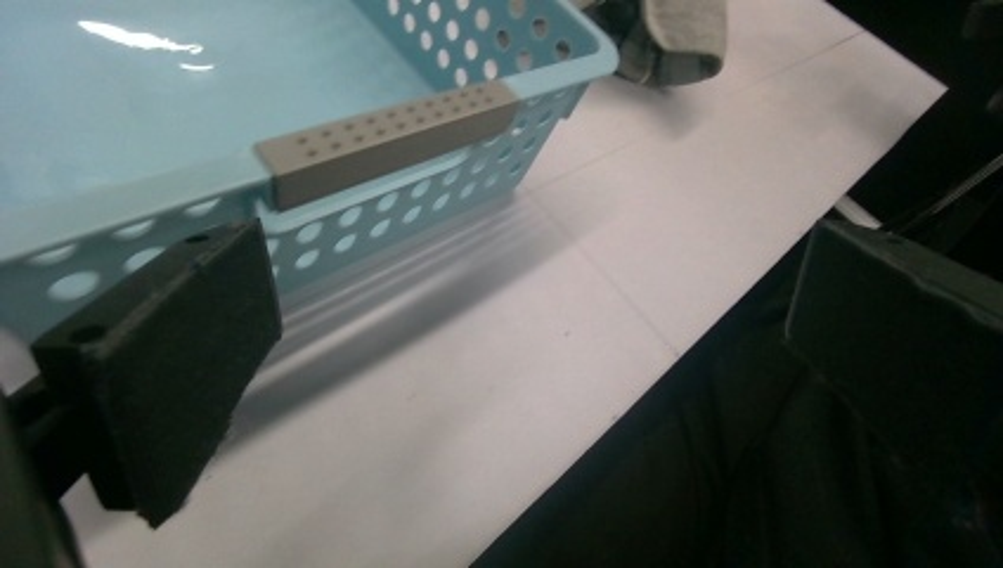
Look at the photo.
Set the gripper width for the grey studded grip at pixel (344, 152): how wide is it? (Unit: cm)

1.5

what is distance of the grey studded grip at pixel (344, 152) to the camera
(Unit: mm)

122

